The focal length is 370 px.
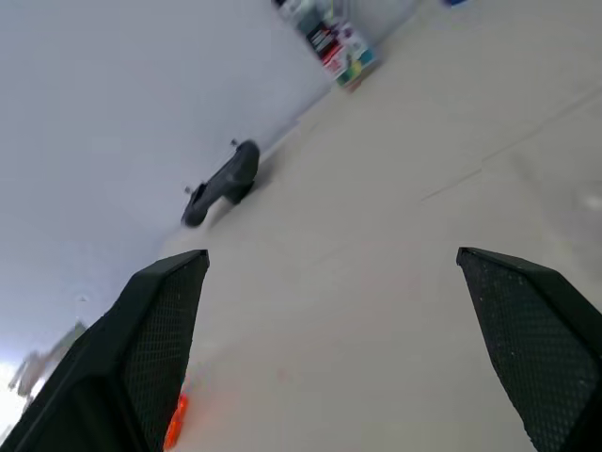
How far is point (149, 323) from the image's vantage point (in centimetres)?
6.5

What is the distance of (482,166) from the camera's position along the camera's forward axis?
25.9 cm

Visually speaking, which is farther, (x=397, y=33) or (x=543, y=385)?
(x=397, y=33)

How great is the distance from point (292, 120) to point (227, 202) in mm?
203

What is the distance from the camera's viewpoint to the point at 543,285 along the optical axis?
0.07 m

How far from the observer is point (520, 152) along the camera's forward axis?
0.787 feet

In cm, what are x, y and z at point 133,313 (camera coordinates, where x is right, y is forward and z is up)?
(-2.9, 6.5, -1.5)

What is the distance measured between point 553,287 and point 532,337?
1.0 centimetres

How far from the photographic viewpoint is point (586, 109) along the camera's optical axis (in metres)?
0.22

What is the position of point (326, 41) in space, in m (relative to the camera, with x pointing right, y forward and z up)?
(0.041, 0.522, 0.262)

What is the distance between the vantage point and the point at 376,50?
0.56 m

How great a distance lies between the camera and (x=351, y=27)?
1.652 feet

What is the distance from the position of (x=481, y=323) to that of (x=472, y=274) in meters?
0.01

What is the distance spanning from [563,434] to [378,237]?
243 millimetres

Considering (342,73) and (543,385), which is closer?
(543,385)

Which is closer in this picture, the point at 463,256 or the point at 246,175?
the point at 463,256

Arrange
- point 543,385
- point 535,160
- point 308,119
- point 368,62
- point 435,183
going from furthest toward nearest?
point 308,119 > point 368,62 > point 435,183 > point 535,160 > point 543,385

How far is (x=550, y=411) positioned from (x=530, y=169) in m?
0.20

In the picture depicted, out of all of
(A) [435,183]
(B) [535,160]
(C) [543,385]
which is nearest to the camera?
(C) [543,385]

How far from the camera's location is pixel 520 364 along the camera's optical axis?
7.5 centimetres

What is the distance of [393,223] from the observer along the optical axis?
0.30 m

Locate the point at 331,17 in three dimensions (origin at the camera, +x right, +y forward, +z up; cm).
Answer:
(4.6, 51.0, 29.1)
